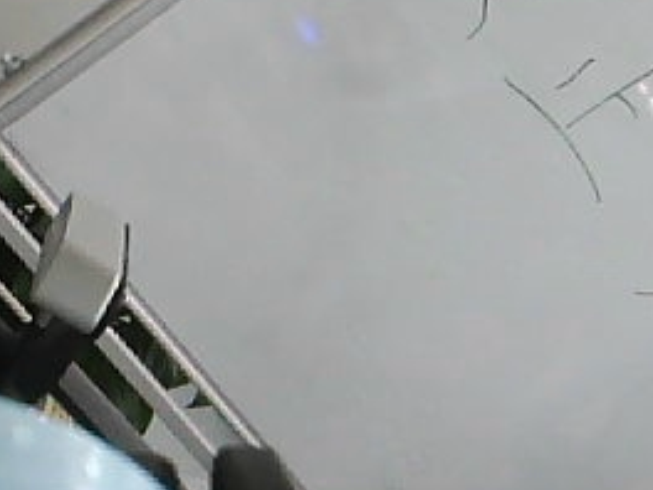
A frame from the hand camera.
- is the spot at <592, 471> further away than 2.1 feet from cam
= Yes.
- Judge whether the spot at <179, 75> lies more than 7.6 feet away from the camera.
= No.
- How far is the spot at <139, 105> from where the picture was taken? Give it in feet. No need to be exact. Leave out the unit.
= 4
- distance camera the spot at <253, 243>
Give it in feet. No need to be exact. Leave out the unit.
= 4
